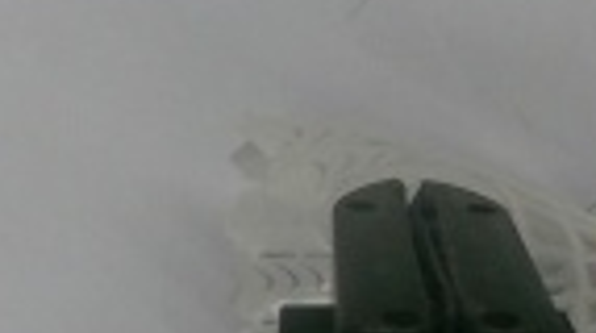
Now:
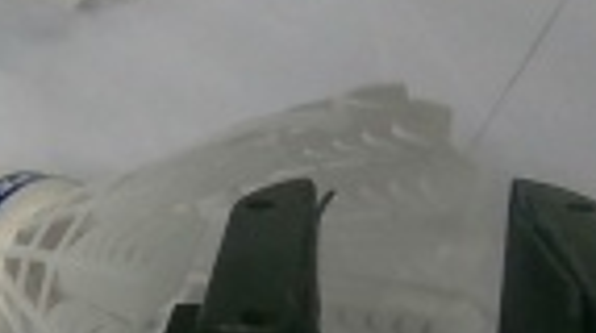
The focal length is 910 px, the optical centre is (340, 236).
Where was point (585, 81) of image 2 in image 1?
out of view
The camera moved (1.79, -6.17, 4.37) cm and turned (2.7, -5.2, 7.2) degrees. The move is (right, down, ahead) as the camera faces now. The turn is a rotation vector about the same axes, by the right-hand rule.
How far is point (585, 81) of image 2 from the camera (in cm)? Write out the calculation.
Same point in image 1: out of view, so can't triangulate
Depth ~ 14.4 cm
